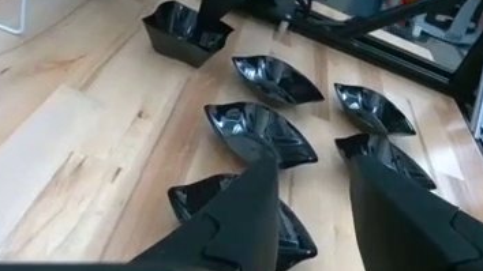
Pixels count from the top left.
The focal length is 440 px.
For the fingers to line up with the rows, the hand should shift 119 mm left.
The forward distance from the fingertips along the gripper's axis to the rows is 370 mm.
